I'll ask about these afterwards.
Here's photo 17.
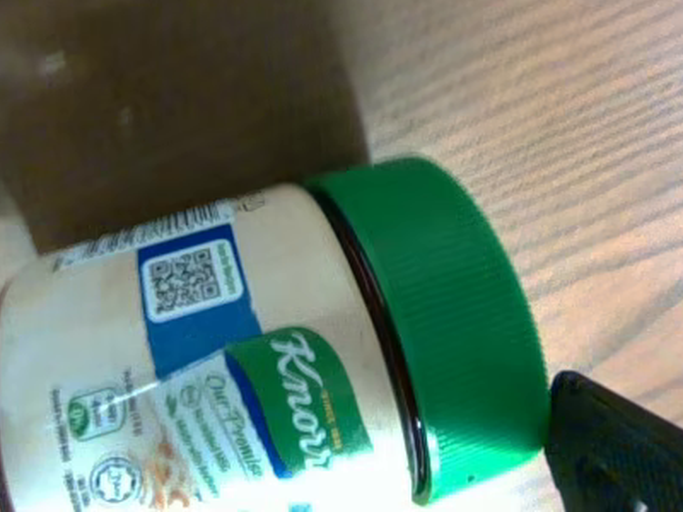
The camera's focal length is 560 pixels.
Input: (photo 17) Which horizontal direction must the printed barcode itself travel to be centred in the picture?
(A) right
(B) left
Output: A
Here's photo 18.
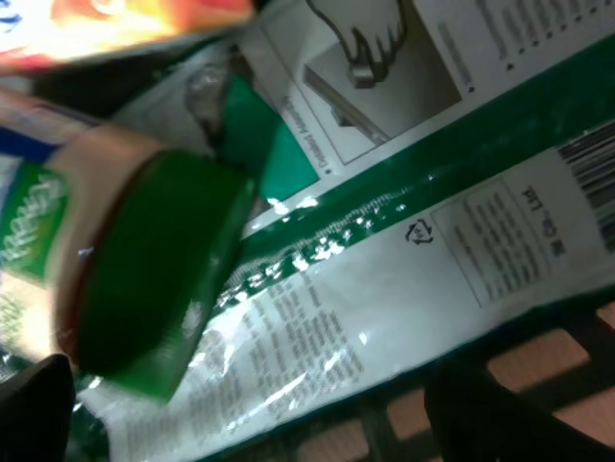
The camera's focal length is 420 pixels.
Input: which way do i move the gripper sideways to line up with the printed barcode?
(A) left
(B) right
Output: B
